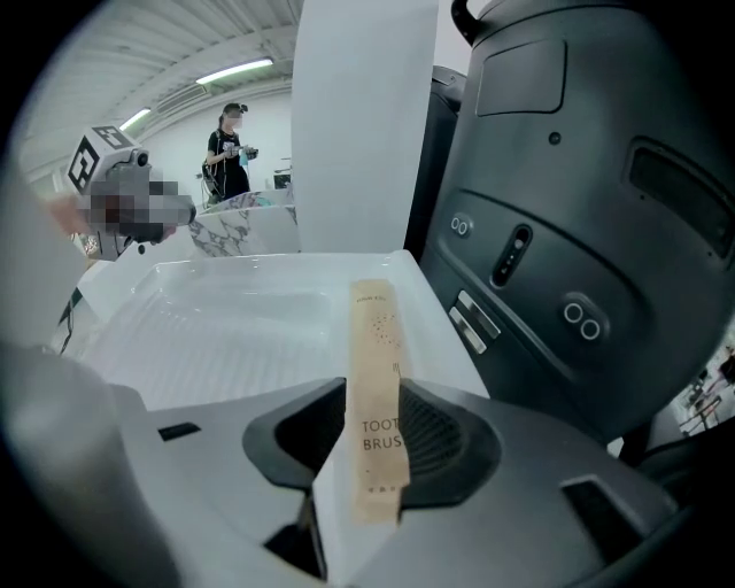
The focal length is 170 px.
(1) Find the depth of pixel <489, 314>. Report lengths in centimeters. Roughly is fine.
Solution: 23
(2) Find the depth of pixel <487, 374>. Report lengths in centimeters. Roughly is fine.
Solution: 23
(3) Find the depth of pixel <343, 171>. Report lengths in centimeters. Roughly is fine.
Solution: 28
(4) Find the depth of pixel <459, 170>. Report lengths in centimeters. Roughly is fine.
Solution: 25
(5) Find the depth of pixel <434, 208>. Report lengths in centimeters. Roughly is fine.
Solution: 35
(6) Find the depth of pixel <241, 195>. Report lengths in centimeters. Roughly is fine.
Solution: 68
